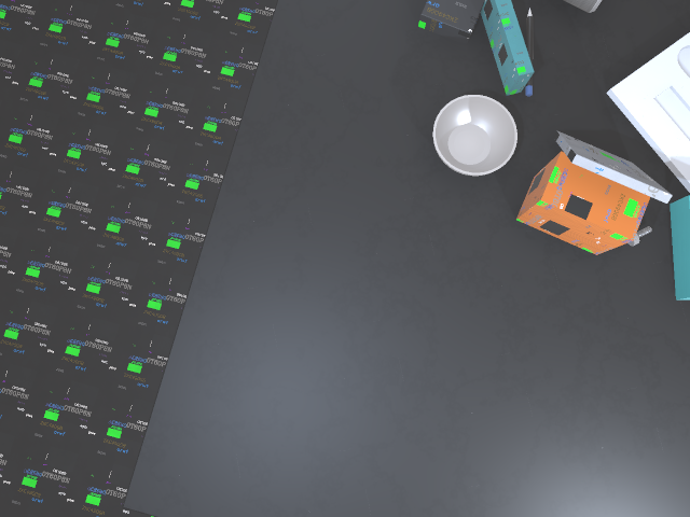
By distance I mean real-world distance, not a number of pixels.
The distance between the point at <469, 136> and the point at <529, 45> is 14.9 cm.
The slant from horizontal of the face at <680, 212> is 90 deg.
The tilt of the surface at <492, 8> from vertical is 2 deg.
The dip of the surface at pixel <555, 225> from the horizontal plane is 90 deg.
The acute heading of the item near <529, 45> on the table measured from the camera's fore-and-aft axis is 3 deg.
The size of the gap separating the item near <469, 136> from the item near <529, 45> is 5.8 cm.
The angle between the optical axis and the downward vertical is 9 deg.
